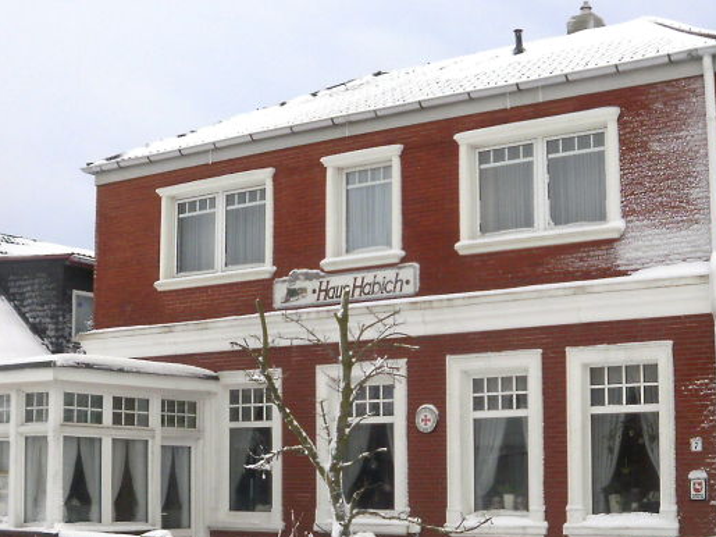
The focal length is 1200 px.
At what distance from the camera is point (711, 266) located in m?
14.5

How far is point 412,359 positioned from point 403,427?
0.97 meters

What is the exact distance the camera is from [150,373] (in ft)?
59.3

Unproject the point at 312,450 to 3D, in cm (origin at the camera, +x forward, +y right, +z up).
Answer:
(1479, -57, -226)

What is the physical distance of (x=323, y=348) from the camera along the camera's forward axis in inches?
701

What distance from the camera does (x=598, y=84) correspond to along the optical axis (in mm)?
16180

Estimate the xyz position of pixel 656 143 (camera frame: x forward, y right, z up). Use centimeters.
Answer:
(1565, 389, 161)

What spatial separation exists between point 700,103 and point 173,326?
906 cm

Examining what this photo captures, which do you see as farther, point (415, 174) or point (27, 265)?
point (27, 265)

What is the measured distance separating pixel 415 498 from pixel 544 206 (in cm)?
442

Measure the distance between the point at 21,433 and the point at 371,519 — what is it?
206 inches

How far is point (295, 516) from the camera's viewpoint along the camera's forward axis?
17.8 meters

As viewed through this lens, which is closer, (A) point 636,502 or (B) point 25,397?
(A) point 636,502

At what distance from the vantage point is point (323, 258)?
18.3m

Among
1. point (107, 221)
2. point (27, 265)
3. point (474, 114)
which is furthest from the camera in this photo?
point (27, 265)

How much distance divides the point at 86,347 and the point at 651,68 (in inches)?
429

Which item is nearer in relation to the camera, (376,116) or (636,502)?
(636,502)

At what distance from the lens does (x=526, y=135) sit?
658 inches

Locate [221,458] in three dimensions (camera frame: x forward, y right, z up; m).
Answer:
(18.92, -2.16, -3.01)

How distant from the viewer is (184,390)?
1872cm

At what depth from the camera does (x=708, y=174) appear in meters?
15.1

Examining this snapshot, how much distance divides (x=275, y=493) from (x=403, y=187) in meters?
5.00

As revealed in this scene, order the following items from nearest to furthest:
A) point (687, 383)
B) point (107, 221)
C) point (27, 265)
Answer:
point (687, 383) → point (107, 221) → point (27, 265)
